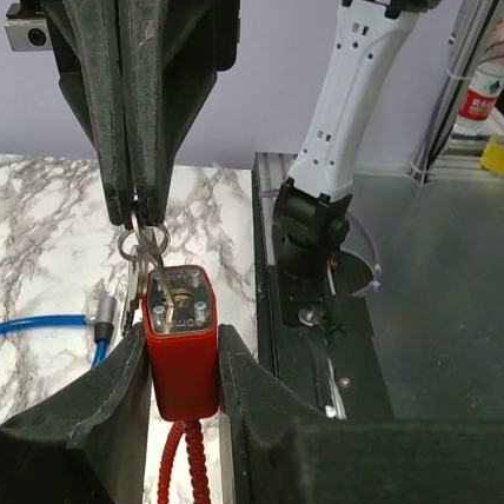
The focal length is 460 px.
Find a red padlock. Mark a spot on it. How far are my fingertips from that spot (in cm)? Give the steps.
Where the fingertips would meet: at (187, 337), depth: about 14.9 cm
Red padlock: at (181, 326), depth: about 11.5 cm
Ahead = object depth - fingertip depth = 11.5 - 14.9 = -3.4 cm
Right of the fingertips: about 0.0 cm
Down from the fingertips: about -0.7 cm
Distance = sqrt(ahead^2 + right^2 + down^2) = sqrt((-3.4)^2 + 0.0^2 + (-0.7)^2) = 3.5 cm
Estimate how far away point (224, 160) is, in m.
0.87
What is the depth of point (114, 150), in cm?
10.1
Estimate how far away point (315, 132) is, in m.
0.50
